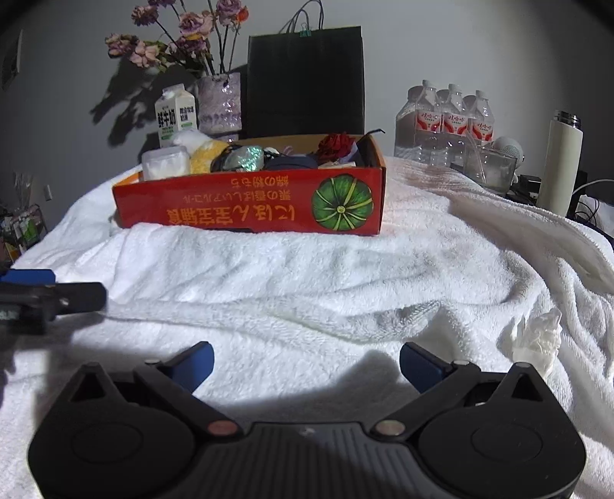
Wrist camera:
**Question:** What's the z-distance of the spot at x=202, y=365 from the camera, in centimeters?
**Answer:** 11.1 cm.

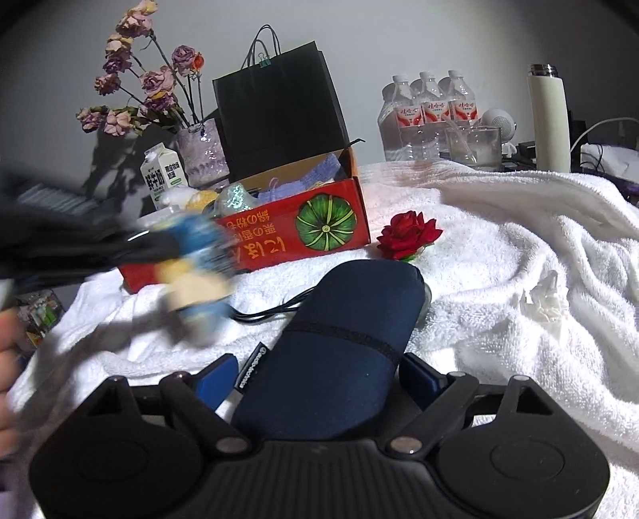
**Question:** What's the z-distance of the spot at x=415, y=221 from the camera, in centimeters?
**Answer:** 23.7 cm.

